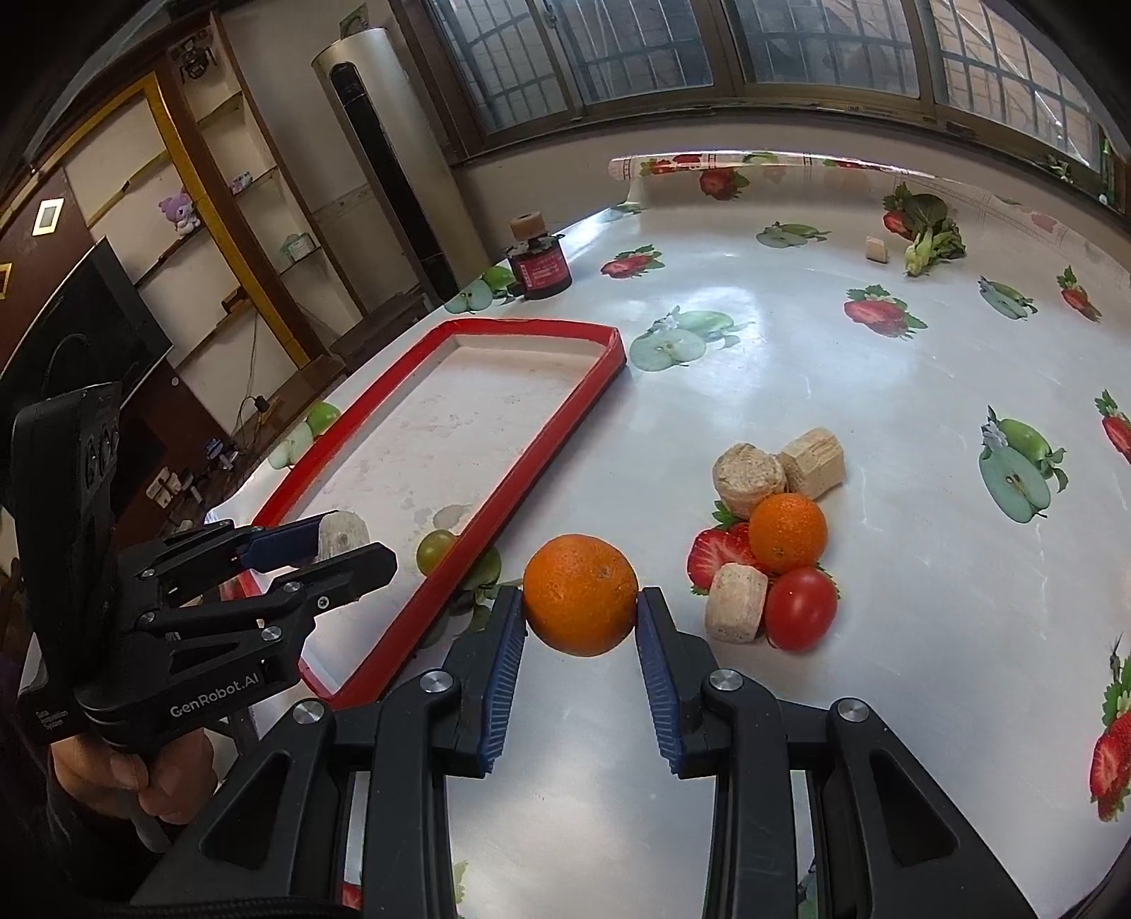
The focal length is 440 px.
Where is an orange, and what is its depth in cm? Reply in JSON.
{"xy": [579, 585], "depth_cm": 11.2}
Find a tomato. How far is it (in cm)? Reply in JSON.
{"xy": [799, 611], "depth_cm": 14.8}
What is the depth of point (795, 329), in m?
0.29
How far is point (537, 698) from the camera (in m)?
0.18
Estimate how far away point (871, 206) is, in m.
0.37
